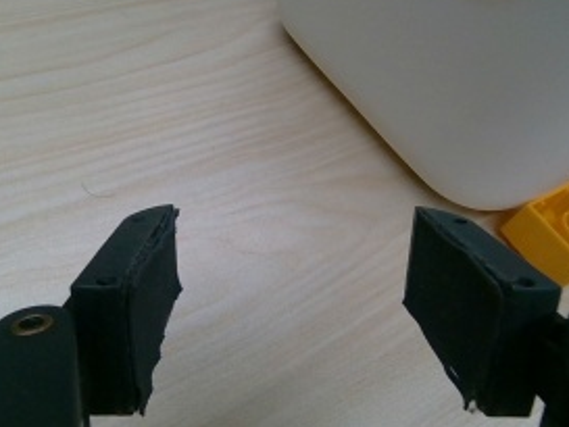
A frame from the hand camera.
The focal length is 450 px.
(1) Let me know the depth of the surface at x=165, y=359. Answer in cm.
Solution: Around 14.4 cm.
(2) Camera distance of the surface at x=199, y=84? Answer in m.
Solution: Around 0.216 m.
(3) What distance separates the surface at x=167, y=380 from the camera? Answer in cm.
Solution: Around 14.1 cm.
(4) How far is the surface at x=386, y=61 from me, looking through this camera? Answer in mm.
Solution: Around 182 mm.
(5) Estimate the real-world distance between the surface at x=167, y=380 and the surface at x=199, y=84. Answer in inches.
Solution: Around 5.4 in.
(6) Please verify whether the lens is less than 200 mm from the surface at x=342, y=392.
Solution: Yes.
